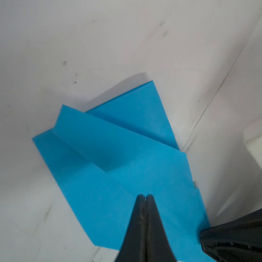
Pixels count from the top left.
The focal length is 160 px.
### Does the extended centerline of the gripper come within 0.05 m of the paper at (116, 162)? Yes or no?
Yes

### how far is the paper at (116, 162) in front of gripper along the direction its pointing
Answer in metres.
0.038 m.

